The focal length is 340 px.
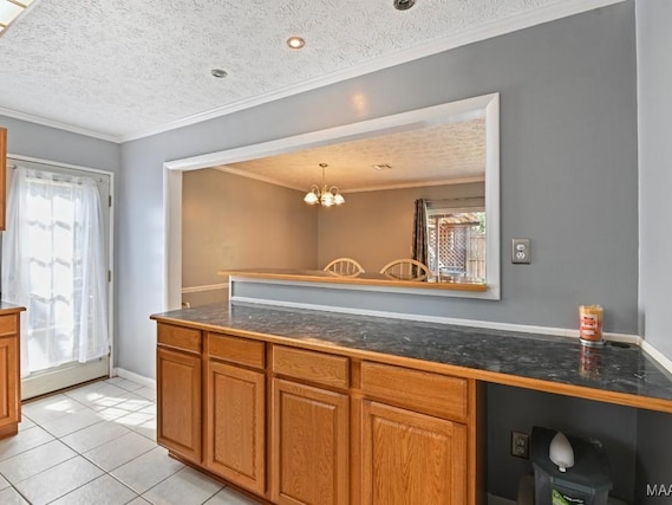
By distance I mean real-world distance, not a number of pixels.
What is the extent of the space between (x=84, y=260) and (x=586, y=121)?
4.04 metres

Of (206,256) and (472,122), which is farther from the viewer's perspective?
(206,256)

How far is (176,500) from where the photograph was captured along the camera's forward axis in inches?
70.8

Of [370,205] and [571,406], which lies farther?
[370,205]

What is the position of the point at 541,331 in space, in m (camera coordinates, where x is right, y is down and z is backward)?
(1.00, 0.38, -1.60)

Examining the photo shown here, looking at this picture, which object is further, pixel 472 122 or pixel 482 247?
pixel 482 247

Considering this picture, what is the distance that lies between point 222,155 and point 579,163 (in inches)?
94.5

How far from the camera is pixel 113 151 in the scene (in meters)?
3.57

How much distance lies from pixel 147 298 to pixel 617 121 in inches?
148

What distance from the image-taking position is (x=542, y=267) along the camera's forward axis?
1.60 meters

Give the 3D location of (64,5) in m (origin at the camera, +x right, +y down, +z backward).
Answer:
(-1.27, -1.16, -1.61)

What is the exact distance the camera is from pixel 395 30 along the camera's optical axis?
1.74 metres

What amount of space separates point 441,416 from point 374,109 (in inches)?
66.7

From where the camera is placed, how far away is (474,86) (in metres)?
1.76

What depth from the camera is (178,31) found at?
70.6 inches

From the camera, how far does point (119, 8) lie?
1629 mm

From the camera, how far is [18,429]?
2.52 meters

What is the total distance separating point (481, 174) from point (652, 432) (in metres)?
4.17

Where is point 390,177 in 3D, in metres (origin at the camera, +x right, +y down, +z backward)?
(0.86, -1.17, -5.26)

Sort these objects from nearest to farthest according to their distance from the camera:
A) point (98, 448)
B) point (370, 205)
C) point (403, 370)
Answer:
point (403, 370)
point (98, 448)
point (370, 205)

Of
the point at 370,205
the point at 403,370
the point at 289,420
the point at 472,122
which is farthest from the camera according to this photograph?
the point at 370,205

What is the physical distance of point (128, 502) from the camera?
180 cm

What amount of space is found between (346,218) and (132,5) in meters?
4.96
